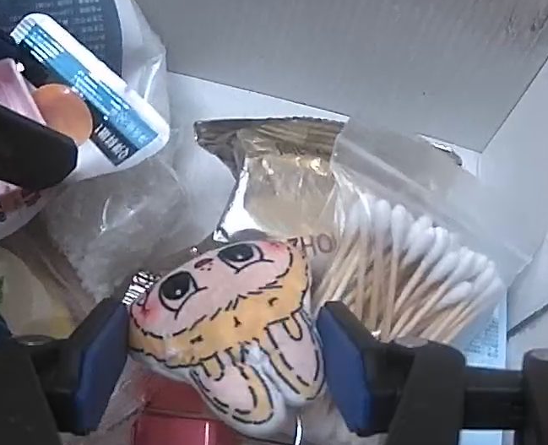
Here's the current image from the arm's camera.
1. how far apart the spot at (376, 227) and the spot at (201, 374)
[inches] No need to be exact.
3
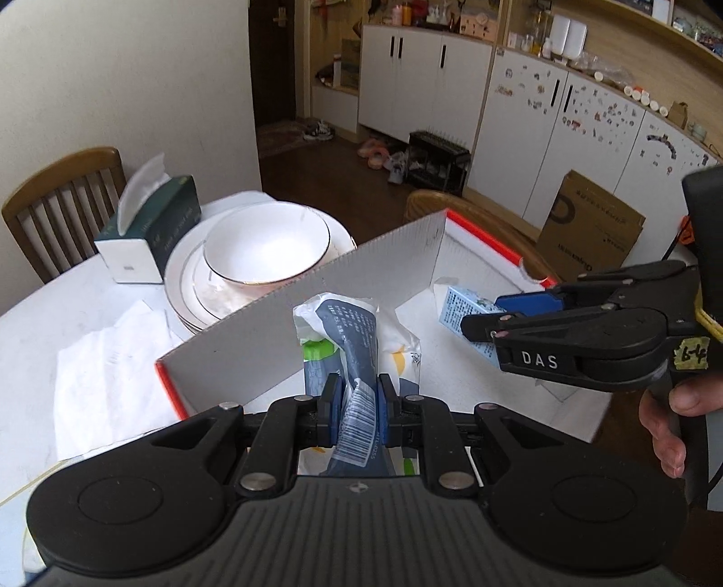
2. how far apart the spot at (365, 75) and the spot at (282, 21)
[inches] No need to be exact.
38
